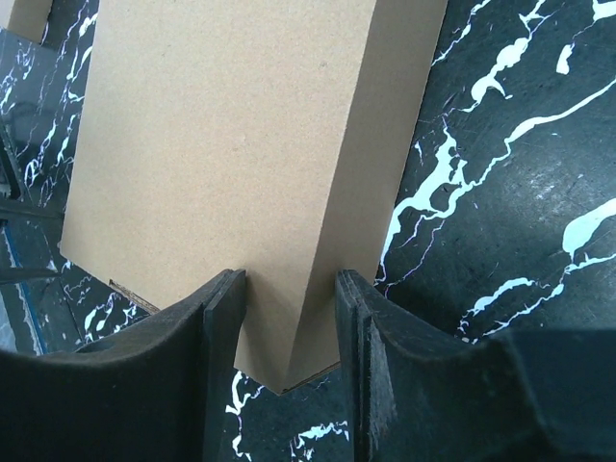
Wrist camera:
Between pixel [226, 59] and pixel [47, 124], the lens is nearest to pixel [226, 59].
The distance separating pixel [500, 237] and pixel [460, 424] is roughly 4.7 inches.
When pixel [117, 160] and pixel [500, 237] are compared by camera distance, the farther is pixel [117, 160].
Going straight from pixel [578, 106] to pixel [47, 124] covers 18.0 inches.
From where the picture was taken, pixel [460, 424] is about 2.0 inches away.
In camera coordinates, pixel [578, 106] has a depth of 5.5 inches.
